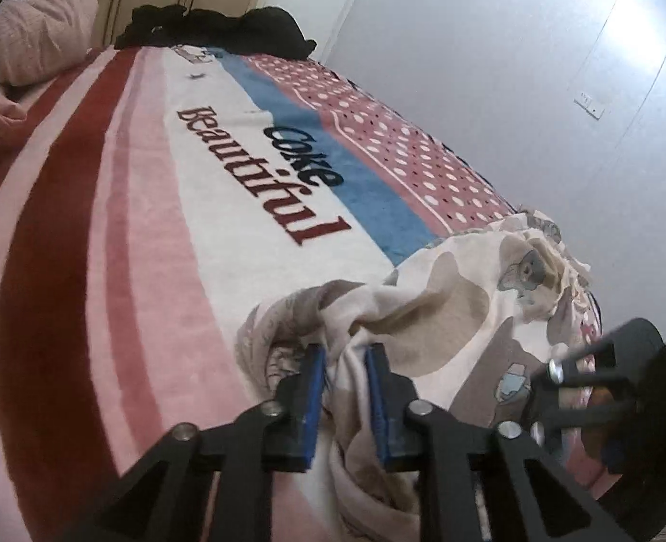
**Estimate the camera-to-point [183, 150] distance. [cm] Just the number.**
24.9

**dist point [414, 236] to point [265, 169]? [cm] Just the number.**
15.5

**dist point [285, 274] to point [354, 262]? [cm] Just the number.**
5.5

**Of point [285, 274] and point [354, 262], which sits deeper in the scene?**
point [354, 262]

